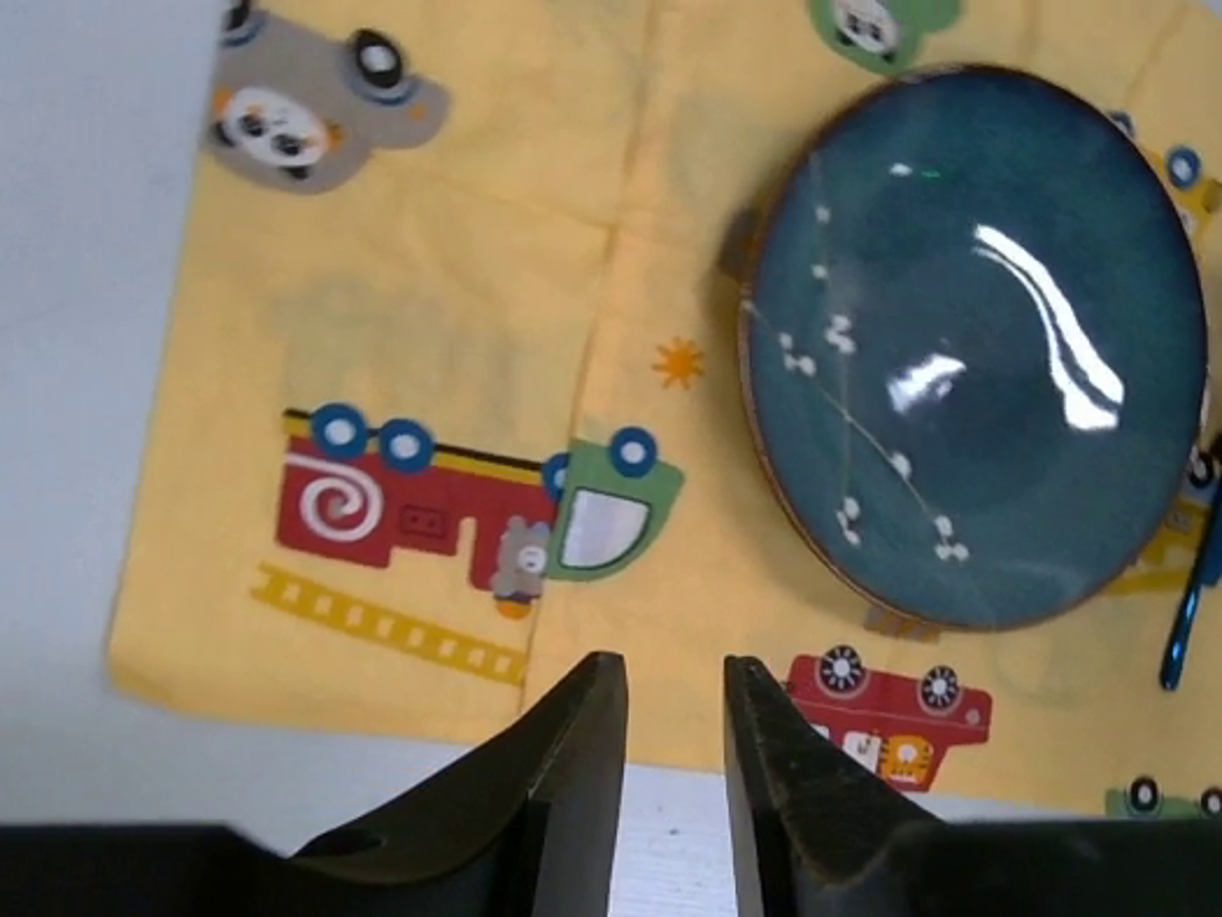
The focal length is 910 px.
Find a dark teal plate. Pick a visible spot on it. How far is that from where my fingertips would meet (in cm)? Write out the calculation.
Where the fingertips would meet: pixel (669, 671), depth ≈ 14.9 cm
Dark teal plate: pixel (974, 315), depth ≈ 36.6 cm
Ahead = object depth - fingertip depth = 36.6 - 14.9 = 21.7 cm
Right of the fingertips ≈ 11.4 cm
Down from the fingertips ≈ -12.0 cm
Total distance = sqrt(ahead^2 + right^2 + down^2) = sqrt(21.7^2 + 11.4^2 + (-12.0)^2) = 27.3 cm
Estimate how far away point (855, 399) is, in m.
0.35
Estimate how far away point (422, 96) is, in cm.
29.7
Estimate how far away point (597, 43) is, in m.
0.31
